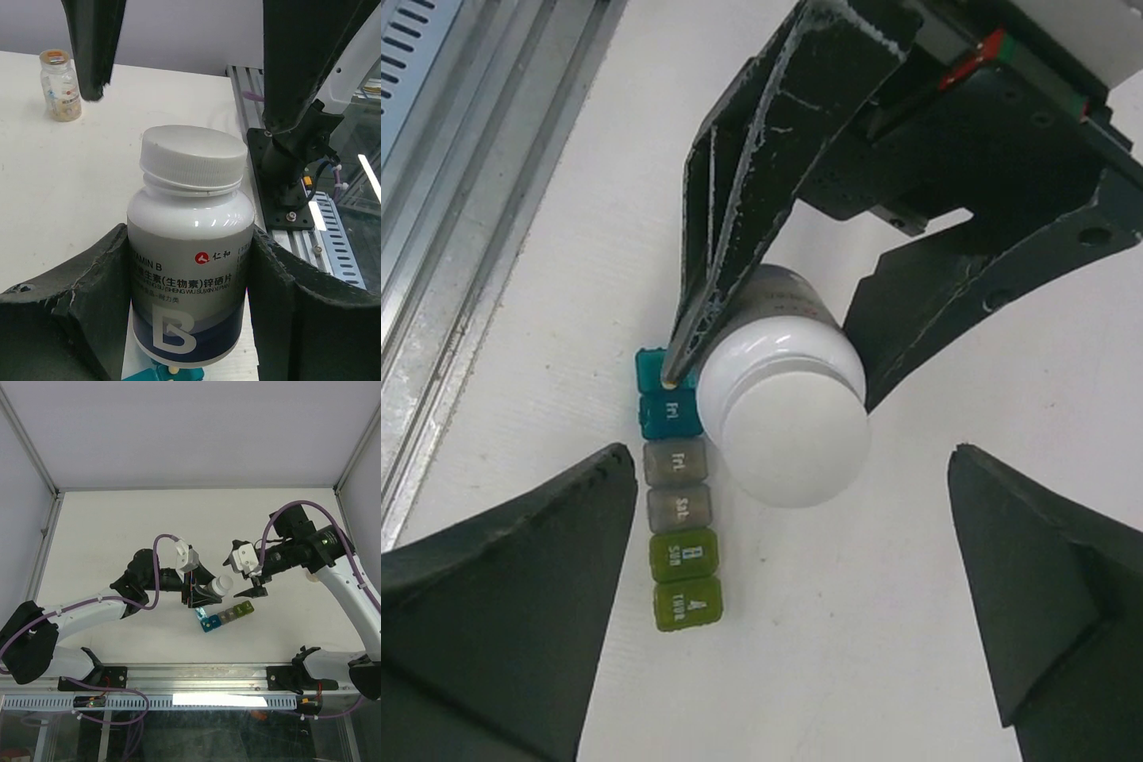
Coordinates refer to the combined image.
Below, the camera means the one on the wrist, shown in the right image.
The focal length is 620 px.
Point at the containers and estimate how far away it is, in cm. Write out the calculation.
Position in the image: (675, 507)
Opposite edges: (647, 512), (712, 506)
Span in pixels = sqrt((712 - 647)**2 + (512 - 506)**2) = 65 px
Actual span ~ 4.0 cm
Depth = focal length * actual span / span in pixels = 620 * 4.0 / 65 = 38.2 cm
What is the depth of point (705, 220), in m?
0.201
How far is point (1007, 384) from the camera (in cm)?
48.8
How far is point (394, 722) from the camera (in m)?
0.066
